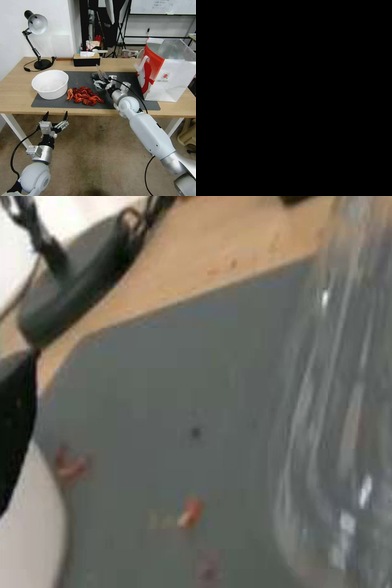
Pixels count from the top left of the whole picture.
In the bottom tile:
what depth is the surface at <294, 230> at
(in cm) About 42.5 centimetres
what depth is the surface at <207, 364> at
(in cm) About 37.9 centimetres
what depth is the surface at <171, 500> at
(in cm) About 31.4 centimetres
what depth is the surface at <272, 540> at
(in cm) About 25.1 centimetres
